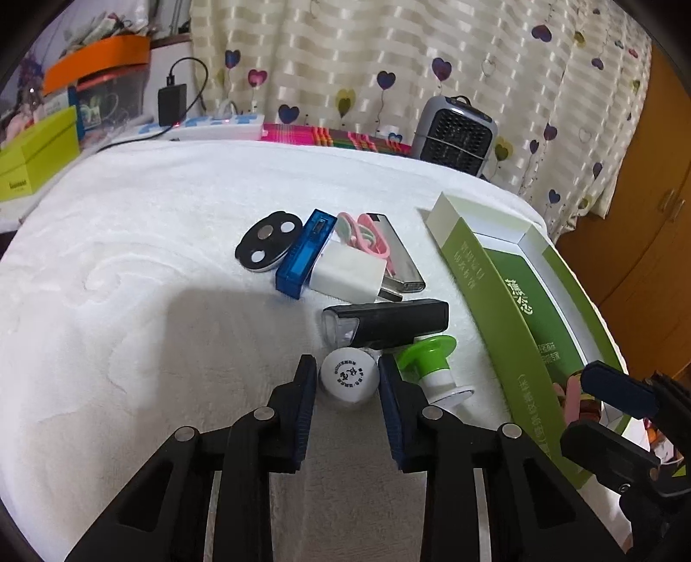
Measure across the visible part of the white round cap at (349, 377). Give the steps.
True span ≈ 2.6 cm
Edges: (343, 347), (355, 406)
Span in the image = √((355 - 343)² + (406 - 347)²) = 60 px
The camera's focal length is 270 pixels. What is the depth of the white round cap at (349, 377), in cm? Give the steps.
Depth = focal length · true span / span in the image = 270 · 2.6 / 60 = 11.7 cm
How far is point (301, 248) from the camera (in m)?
0.145
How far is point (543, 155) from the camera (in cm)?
63.1
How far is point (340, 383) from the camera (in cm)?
10.5
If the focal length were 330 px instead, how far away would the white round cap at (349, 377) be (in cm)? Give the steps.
Depth = focal length · true span / span in the image = 330 · 2.6 / 60 = 14.3 cm
